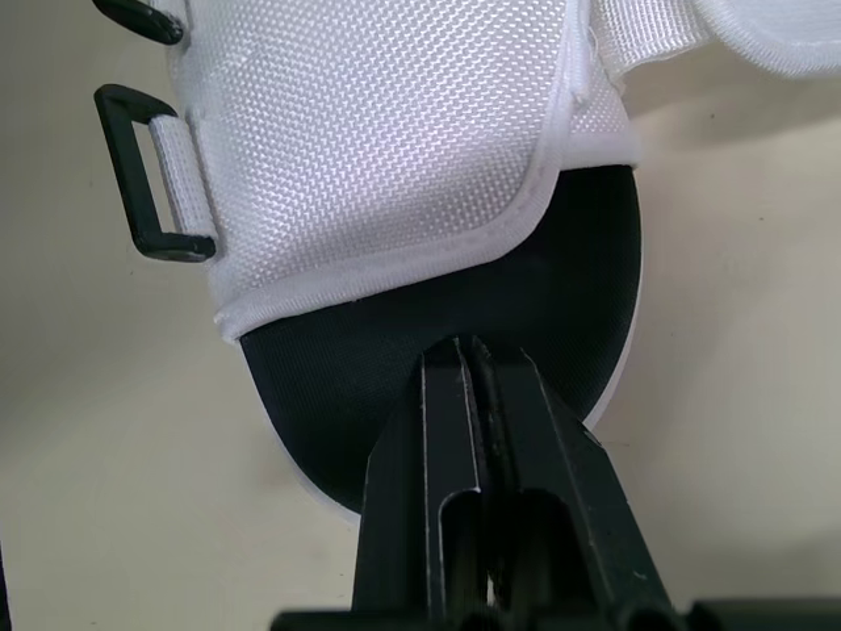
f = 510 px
| the labelled strap at (171, 132) estimated length | 2.5 cm |
